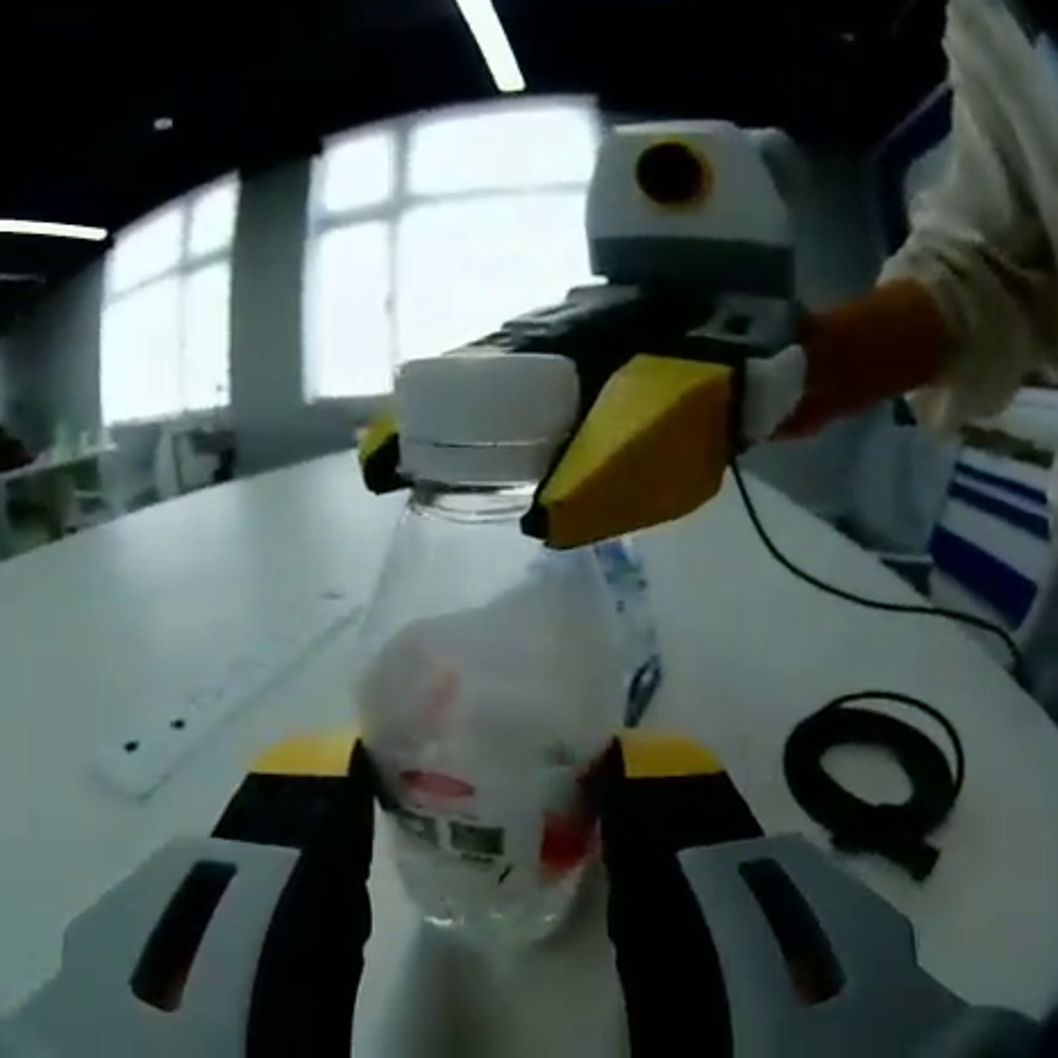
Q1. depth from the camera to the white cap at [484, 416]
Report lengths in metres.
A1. Approximately 0.069m.

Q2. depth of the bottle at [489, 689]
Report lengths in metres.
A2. Approximately 0.078m.

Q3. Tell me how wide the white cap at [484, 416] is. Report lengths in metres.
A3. Approximately 0.020m.

